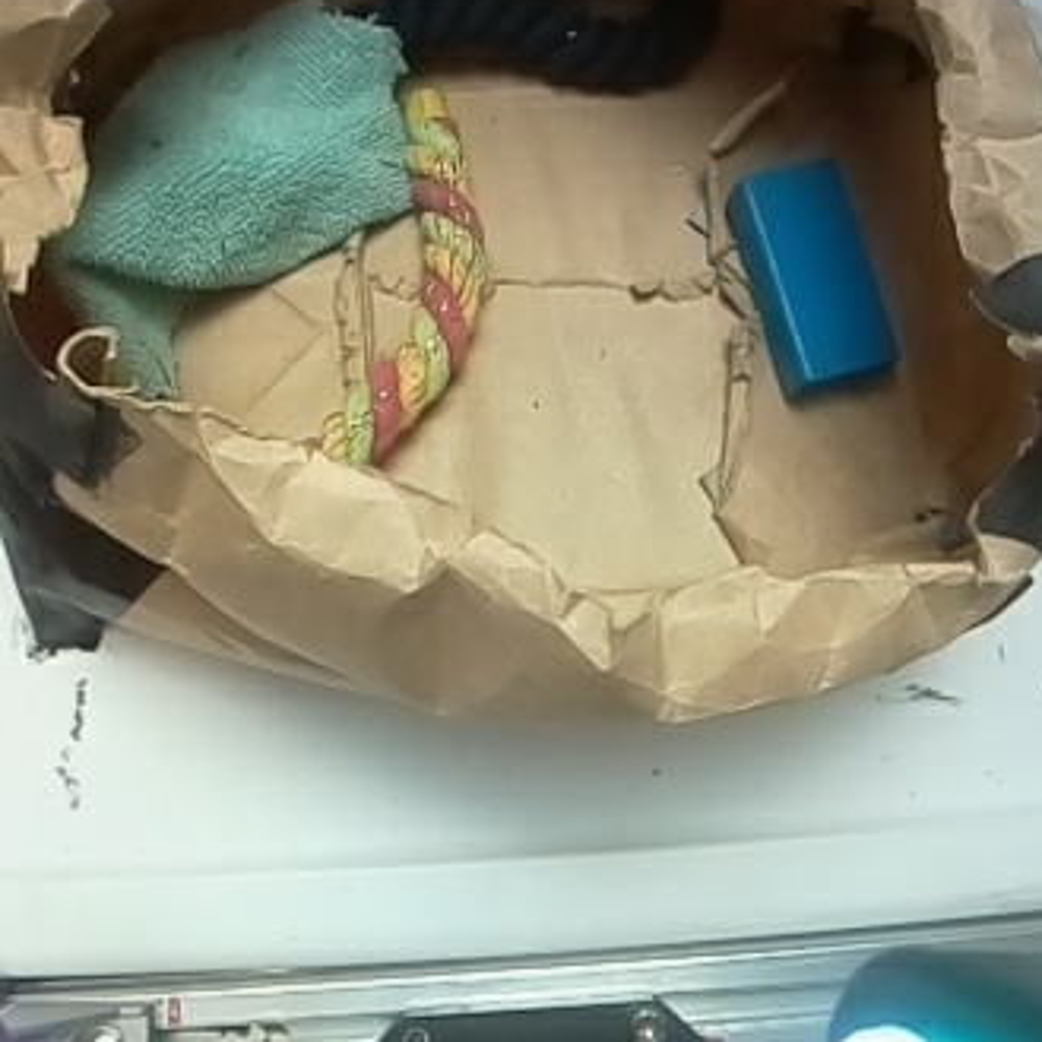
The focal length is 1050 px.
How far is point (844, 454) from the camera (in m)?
0.297
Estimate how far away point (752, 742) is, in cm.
29.2
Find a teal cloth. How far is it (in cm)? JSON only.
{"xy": [232, 172], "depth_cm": 27.7}
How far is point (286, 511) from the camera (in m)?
0.187
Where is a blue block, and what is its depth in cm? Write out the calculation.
Pixel: (815, 277)
Edge pixels: (779, 167), (846, 391)
Apparent size = √((846 − 779)² + (391 − 167)²) = 234 px
Physical size ≈ 6.7 cm
Depth = focal length × physical size / apparent size = 1050 × 6.7 / 234 = 30.1 cm
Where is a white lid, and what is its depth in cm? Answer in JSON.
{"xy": [514, 809], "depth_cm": 29.1}
